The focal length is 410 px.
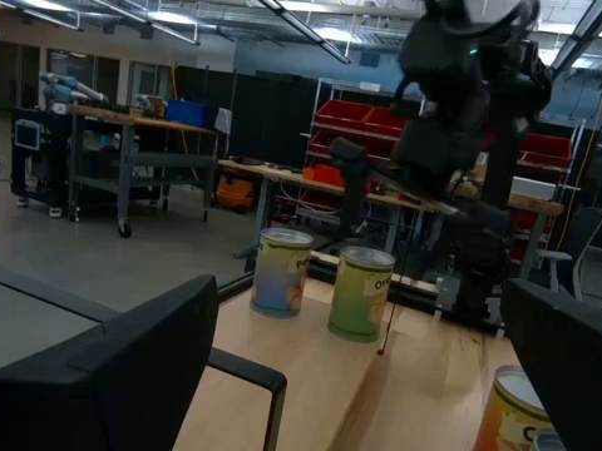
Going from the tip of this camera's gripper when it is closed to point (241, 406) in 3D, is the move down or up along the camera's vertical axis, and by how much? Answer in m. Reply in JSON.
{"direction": "down", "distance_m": 0.130}

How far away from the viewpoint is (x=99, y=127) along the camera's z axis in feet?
12.328

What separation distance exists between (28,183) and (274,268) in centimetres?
420.5

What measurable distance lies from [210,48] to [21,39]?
2194 mm

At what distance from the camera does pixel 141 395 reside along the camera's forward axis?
0.071m

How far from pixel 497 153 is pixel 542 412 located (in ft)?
1.422

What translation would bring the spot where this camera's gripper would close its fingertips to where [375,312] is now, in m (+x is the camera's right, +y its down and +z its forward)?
(0.070, 0.083, 0.366)

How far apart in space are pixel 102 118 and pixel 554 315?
156.27 inches

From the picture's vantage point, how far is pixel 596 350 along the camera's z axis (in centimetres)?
7.2

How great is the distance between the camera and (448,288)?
0.762 m

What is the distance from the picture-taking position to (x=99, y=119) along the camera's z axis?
3.720 m

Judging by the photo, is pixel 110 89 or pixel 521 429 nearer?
pixel 521 429

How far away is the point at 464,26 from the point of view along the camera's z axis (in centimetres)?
32.5

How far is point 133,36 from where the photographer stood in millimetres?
5085

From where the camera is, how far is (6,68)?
16.730 feet

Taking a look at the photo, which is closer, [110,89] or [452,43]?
[452,43]

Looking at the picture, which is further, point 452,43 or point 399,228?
point 399,228

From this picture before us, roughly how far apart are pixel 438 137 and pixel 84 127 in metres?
3.993

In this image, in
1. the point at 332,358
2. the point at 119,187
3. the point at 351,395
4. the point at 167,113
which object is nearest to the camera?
the point at 351,395

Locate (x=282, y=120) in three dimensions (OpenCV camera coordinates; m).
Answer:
(-0.184, -1.106, 4.326)

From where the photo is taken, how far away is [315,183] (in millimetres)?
3276

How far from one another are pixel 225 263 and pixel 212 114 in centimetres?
177.3

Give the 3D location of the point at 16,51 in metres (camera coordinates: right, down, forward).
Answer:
(-3.372, -2.071, 5.086)

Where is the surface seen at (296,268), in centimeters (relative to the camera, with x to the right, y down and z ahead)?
(-0.4, 5.3, 50.2)

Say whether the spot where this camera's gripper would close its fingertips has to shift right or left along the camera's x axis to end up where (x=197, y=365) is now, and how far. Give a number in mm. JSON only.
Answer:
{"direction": "left", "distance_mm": 42}

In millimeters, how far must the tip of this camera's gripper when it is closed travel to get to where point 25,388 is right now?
78

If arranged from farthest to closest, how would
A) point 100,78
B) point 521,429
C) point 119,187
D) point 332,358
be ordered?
point 100,78
point 119,187
point 332,358
point 521,429
